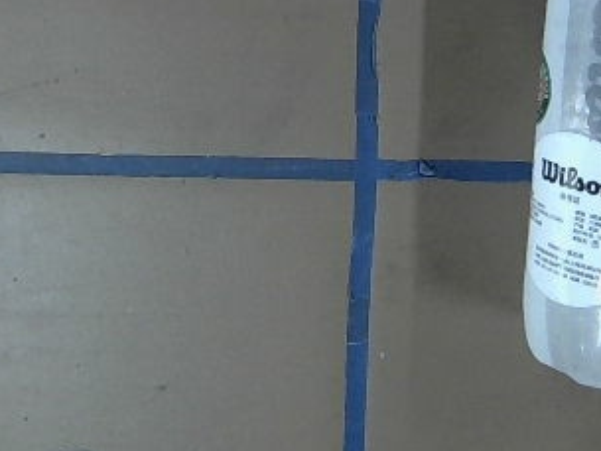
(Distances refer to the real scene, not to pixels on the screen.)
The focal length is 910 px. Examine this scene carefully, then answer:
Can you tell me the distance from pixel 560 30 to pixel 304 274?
0.531 feet

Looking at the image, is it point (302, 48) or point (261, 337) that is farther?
point (261, 337)

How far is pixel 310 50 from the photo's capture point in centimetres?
39.9

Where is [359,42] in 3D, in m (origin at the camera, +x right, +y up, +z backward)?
(0.026, 0.081, -0.398)

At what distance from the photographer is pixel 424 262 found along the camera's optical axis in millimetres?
428

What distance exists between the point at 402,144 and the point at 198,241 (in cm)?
10.5

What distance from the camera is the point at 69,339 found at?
440 mm

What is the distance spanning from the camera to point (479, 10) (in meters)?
0.394

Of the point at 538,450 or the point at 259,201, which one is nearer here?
the point at 259,201

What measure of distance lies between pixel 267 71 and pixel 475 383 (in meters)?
0.180

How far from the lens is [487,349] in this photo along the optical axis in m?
0.441

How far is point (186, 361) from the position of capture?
44.3 centimetres

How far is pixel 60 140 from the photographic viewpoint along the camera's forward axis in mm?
411

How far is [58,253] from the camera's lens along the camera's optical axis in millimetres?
427

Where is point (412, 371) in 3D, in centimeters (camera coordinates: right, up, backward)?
(5.4, -6.9, -44.4)

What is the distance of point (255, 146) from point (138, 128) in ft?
0.174

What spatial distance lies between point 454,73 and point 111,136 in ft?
0.515

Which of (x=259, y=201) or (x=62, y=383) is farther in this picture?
(x=62, y=383)

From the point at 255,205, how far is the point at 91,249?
0.259ft

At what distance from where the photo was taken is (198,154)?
413mm

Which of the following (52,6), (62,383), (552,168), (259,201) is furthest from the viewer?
(62,383)

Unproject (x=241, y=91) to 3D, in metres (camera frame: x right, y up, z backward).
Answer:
(-0.027, 0.060, -0.404)

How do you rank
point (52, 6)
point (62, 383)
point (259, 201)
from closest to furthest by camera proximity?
point (52, 6)
point (259, 201)
point (62, 383)
